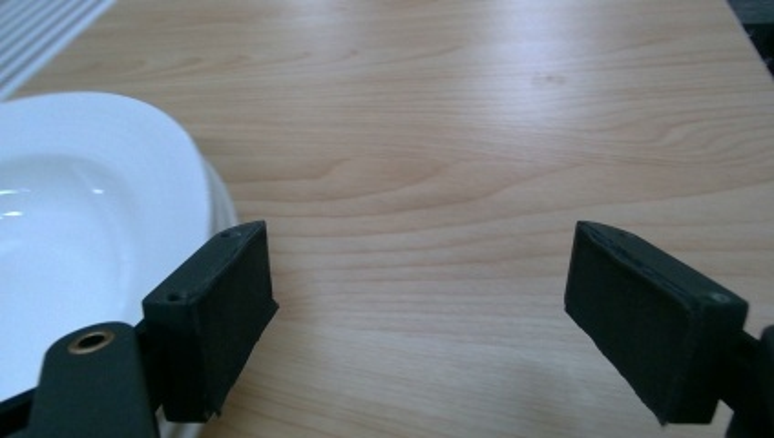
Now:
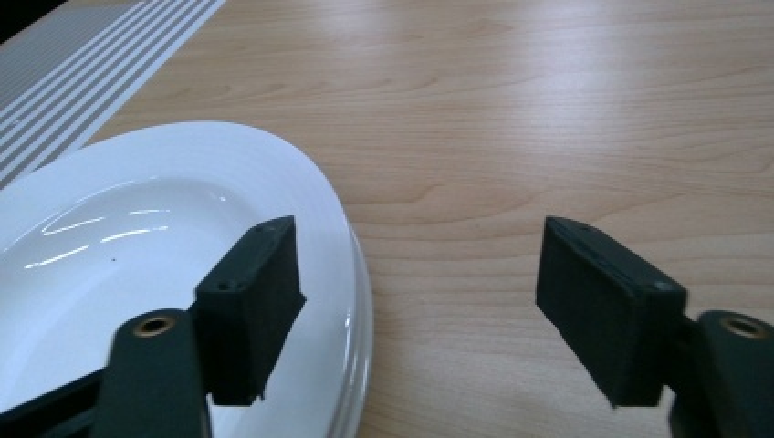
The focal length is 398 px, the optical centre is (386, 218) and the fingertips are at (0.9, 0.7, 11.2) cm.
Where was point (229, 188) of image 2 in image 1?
[111, 169]
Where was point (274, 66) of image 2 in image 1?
[193, 39]
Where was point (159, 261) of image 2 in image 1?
[26, 248]
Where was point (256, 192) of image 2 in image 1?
[135, 176]
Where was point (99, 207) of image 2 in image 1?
out of view
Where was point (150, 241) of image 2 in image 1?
[12, 226]
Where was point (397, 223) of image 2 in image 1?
[298, 200]
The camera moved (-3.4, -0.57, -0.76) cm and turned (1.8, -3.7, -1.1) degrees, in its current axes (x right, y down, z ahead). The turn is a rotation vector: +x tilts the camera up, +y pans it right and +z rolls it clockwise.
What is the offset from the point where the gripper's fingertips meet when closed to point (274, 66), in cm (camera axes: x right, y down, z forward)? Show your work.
In image 1: (193, 39)
Lens distortion: small
Without the rotation = (193, 39) rotated by (-1.8, 3.7, 1.1) degrees = (229, 55)
Disparity in x = 229 − 274 = -45 px
Pixels from centre = 229 − 386 = -157 px
Depth = (focal length × move right − pixels from centre × move ahead) ÷ disparity = (398 × (-3.4) − (-157) × (-0.76)) ÷ (-45) = (-1353.2 − 119.32) ÷ (-45) = -1472.52 ÷ (-45) = 32.7 cm
Right of the camera = (x − centre x) × depth ÷ focal length = (274 − 386) × 32.7 ÷ 398 = -9.2 cm
Down from the camera = (y − centre y) × depth ÷ focal length = (66 − 218) × 32.7 ÷ 398 = -12.5 cm
Offset = (right, down, depth) − fingertips = (-9.2, -12.5, 32.7) − (0.9, 0.7, 11.2) = (-10.1, -13.2, 21.5) cm
Between the fingers? no
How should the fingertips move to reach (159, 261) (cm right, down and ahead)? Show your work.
In image 1: (26, 248)
Lens distortion: small
Without the rotation = (26, 248) rotated by (-1.8, 3.7, 1.1) degrees = (69, 252)
Disparity in x = 69 − 159 = -90 px
Pixels from centre = 69 − 386 = -317 px
Depth = (focal length × move right − pixels from centre × move ahead) ÷ disparity = (398 × (-3.4) − (-317) × (-0.76)) ÷ (-90) = (-1353.2 − 240.92) ÷ (-90) = -1594.12 ÷ (-90) = 17.7 cm
Right of the camera = (x − centre x) × depth ÷ focal length = (159 − 386) × 17.7 ÷ 398 = -10.1 cm
Down from the camera = (y − centre y) × depth ÷ focal length = (261 − 218) × 17.7 ÷ 398 = 1.9 cm
Offset = (right, down, depth) − fingertips = (-10.1, 1.9, 17.7) − (0.9, 0.7, 11.2) = (-11.0, 1.2, 6.5) cm
Between the fingers? no
